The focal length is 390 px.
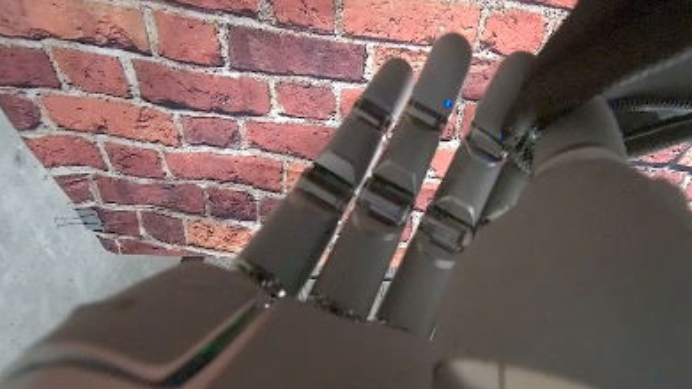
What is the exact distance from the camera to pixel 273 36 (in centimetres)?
57.7

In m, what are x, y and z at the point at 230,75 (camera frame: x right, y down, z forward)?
(-0.153, -0.153, 0.624)

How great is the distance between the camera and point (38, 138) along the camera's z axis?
2.463ft

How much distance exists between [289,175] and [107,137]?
11.07 inches

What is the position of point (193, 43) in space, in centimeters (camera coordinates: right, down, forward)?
(-19.4, -18.5, 60.6)

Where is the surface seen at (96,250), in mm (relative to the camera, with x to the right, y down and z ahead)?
(-620, 141, 1164)

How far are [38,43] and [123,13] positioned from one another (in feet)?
0.440

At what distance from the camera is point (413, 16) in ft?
1.735

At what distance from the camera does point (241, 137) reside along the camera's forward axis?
2.261 ft

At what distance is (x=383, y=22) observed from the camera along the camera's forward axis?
54.0 cm

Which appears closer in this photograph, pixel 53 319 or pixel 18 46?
pixel 18 46

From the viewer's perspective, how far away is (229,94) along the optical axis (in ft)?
2.115

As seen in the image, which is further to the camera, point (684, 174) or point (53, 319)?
point (53, 319)

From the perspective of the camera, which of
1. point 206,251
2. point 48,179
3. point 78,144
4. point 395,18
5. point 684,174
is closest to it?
point 395,18

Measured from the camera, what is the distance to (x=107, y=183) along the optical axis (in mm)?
796

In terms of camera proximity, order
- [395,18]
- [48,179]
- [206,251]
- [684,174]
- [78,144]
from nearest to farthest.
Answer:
[395,18]
[684,174]
[78,144]
[206,251]
[48,179]

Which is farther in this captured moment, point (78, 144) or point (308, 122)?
point (78, 144)

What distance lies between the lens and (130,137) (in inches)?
28.48

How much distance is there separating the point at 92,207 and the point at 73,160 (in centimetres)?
10.0

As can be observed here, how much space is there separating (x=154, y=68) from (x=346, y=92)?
0.871ft

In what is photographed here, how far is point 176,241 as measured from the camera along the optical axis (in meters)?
0.846

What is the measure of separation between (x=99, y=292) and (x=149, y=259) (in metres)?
0.263

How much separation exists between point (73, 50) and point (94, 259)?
66.4 cm
